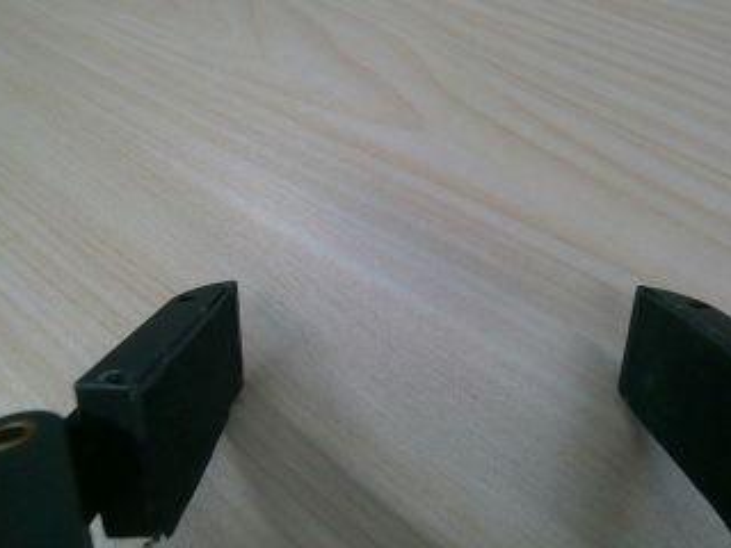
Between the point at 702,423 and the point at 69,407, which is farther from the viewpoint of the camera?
the point at 69,407

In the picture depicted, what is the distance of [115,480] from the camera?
6.2 cm

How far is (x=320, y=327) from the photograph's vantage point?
11.0 cm

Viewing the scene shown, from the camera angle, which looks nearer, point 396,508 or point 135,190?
point 396,508

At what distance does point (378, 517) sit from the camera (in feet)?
0.300

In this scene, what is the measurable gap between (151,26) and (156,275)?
0.309ft

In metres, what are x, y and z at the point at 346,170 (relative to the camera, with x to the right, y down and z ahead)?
(-0.005, -0.027, 0.131)

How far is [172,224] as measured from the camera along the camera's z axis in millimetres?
124

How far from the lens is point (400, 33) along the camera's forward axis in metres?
0.158

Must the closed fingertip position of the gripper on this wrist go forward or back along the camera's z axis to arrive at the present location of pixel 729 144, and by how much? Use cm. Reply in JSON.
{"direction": "forward", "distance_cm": 2.0}

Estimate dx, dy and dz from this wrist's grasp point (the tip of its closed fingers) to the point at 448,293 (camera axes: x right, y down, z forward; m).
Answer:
(0.006, -0.002, 0.001)

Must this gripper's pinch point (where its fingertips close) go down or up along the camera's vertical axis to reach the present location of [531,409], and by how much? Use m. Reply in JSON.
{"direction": "down", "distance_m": 0.021}

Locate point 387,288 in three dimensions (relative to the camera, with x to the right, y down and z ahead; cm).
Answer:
(0.5, 0.3, 11.4)

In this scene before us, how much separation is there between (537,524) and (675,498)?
1.06 inches

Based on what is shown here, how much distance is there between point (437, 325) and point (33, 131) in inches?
4.87

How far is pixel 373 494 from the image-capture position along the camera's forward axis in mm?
93

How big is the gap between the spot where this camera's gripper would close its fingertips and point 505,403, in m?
0.028

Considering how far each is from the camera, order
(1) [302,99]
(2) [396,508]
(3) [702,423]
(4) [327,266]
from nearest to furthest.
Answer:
(3) [702,423] → (2) [396,508] → (4) [327,266] → (1) [302,99]

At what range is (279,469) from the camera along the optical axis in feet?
0.315

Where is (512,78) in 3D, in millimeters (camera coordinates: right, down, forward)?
(44, -58, 147)

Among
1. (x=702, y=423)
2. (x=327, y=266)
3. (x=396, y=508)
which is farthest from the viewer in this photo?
(x=327, y=266)

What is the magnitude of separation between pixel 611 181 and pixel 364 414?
0.087 m

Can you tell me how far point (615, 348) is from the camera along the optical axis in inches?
4.15

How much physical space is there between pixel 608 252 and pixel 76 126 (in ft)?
0.478

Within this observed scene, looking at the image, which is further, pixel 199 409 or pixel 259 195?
pixel 259 195

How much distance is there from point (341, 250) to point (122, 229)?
0.054 meters

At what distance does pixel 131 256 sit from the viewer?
120mm
